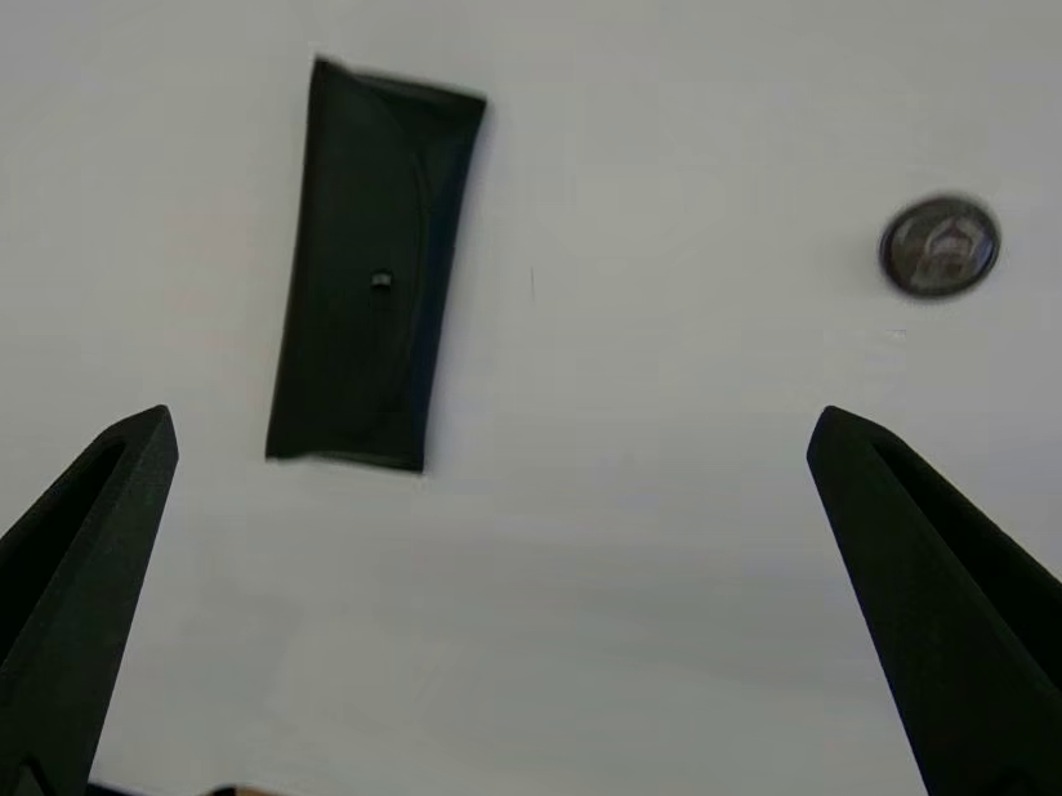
how long is the case near (374, 264)
(Unit: centimeters)
Answer: 16.6 centimetres
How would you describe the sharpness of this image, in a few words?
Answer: Slightly blurry and soft.
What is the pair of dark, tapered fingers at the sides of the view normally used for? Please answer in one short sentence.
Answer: They are normally used for grasping and holding objects.
How wide is the case near (374, 264) where the fingers would close on it, in centimeters?
Answer: 6.7 centimetres
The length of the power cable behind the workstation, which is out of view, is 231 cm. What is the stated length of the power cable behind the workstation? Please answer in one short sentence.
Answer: The stated length of the power cable is 231 cm.
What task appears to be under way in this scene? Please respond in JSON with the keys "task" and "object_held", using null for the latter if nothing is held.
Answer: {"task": "positioning an open gripper above items on a pale surface, possibly to pick one up", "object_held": null}
